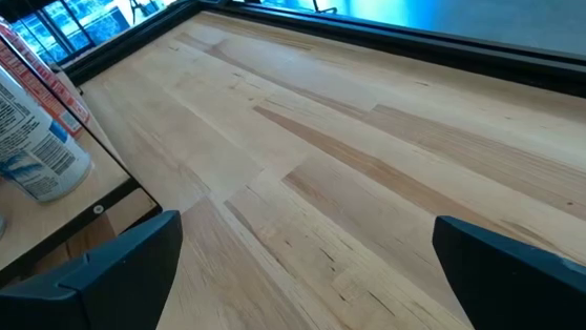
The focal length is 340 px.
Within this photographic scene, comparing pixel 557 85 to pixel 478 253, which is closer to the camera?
pixel 478 253

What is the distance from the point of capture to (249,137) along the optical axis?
13.33 inches

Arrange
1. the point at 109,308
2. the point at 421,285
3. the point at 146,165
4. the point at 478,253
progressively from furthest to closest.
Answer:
the point at 146,165, the point at 421,285, the point at 478,253, the point at 109,308

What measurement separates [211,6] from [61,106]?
0.42 meters

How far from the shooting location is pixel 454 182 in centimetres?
23.1

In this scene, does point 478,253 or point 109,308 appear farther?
point 478,253

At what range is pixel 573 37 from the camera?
1599mm

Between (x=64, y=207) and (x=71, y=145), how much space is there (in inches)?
2.07

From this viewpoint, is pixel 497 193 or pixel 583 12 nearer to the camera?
pixel 497 193

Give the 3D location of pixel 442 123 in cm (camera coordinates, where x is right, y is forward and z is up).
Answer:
(11.7, 27.2, 3.2)

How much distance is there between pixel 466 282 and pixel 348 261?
0.410 ft

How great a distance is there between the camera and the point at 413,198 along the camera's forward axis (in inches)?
9.14

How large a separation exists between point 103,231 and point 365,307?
0.24 m

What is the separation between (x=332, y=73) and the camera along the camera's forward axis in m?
0.37

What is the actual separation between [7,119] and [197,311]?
19.1 centimetres

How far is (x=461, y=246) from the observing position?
9.6cm

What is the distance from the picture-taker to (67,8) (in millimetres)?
3076

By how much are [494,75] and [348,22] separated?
0.616 feet

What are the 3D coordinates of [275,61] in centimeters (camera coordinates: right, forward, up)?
(-2.2, 43.3, 13.0)

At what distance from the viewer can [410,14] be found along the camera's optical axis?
2240 millimetres

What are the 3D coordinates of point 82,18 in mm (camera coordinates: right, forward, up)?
(-1964, 3127, 1365)

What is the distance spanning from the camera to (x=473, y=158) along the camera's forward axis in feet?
0.79

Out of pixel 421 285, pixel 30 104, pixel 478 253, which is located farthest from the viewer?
pixel 30 104
